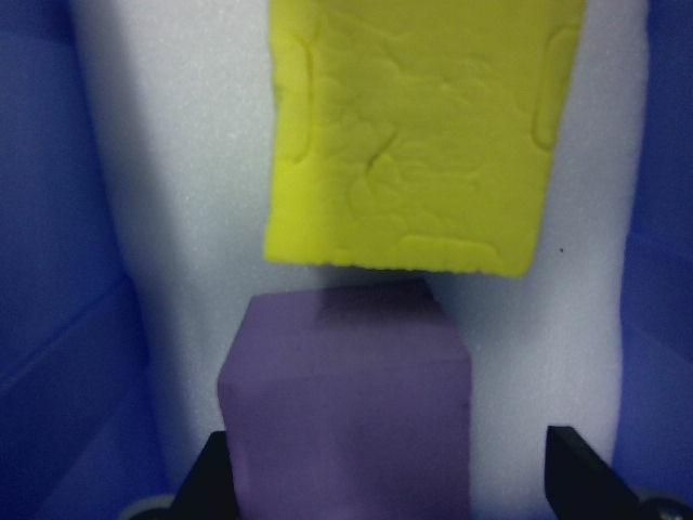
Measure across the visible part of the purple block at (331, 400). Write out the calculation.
True size ≈ 5.7 cm
Endpoints: (220, 400), (469, 400)
Apparent size = 469 − 220 = 249 px
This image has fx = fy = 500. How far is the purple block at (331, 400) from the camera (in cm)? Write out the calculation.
Depth = focal length × true size ÷ apparent size = 500 × 5.7 ÷ 249 = 11.4 cm
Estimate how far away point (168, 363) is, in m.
0.177
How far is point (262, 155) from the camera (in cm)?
16.0
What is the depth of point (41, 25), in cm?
13.1
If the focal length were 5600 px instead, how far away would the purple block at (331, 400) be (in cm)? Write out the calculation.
Depth = focal length × true size ÷ apparent size = 5600 × 5.7 ÷ 249 = 128.2 cm
